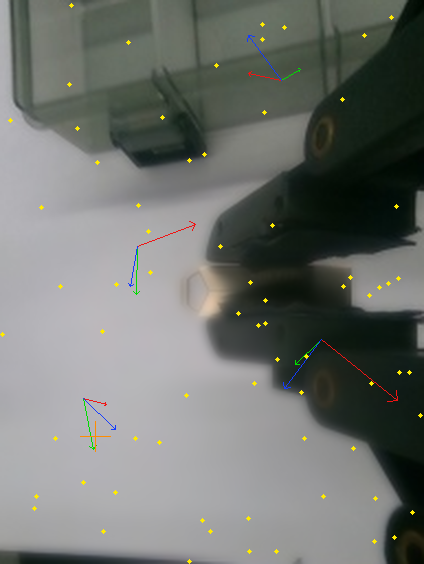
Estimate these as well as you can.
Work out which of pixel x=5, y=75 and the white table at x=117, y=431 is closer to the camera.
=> The white table at x=117, y=431
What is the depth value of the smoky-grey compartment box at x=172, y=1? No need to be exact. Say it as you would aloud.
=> Sixteen centimetres
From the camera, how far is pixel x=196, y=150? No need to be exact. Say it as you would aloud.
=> Seventeen centimetres
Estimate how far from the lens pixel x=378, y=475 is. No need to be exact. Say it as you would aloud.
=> Fifteen centimetres
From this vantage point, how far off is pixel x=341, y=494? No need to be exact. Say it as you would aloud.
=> Fifteen centimetres
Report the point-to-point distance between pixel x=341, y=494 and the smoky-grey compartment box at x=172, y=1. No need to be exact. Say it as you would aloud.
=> Seventeen centimetres
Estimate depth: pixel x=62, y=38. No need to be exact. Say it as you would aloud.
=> Nineteen centimetres
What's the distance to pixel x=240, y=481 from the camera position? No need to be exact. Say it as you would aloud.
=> Sixteen centimetres
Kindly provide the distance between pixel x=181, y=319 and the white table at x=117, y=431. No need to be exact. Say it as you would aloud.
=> Five centimetres
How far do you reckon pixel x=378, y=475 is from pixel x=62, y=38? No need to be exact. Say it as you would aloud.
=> Nineteen centimetres
